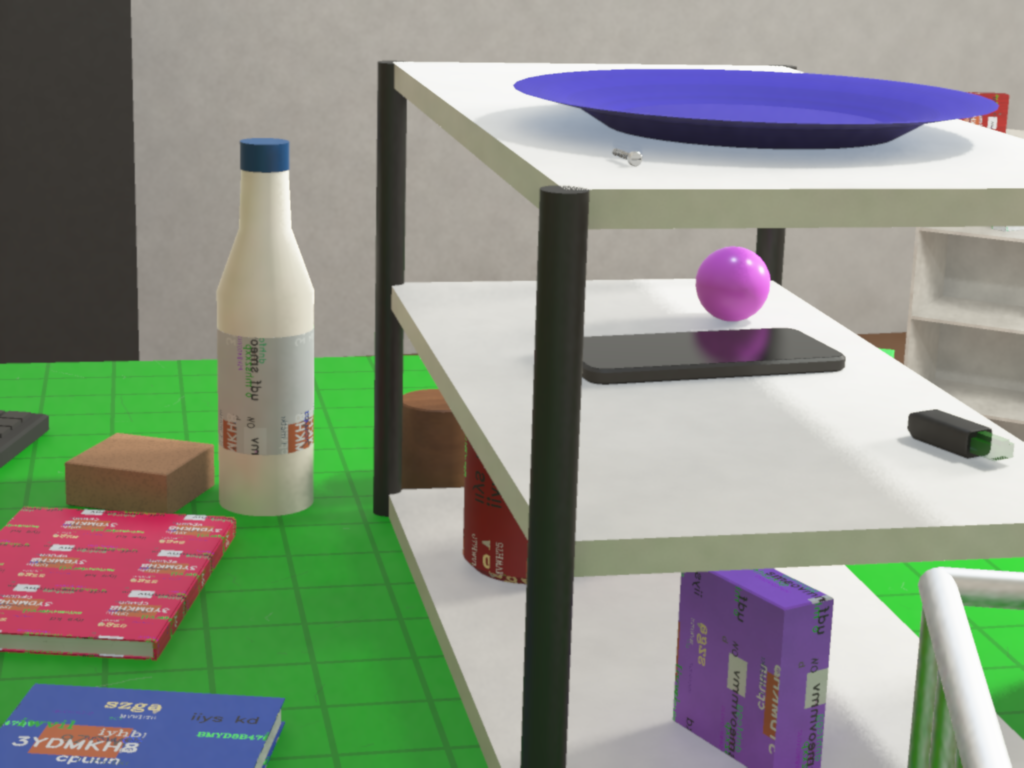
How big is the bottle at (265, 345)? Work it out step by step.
Real span ≈ 23.4 cm
Edges: (265, 138), (265, 515)
Span in pixels = 515 - 138 = 377 px
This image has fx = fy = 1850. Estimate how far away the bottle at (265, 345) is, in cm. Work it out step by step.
Distance = focal length · real span / span in pixels = 1850 · 23.4 / 377 = 114.8 cm
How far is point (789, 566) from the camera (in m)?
0.721
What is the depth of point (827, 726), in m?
0.859
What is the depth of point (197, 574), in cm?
103.2
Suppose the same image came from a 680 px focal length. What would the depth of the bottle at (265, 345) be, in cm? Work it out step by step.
Distance = focal length · real span / span in pixels = 680 · 23.4 / 377 = 42.2 cm
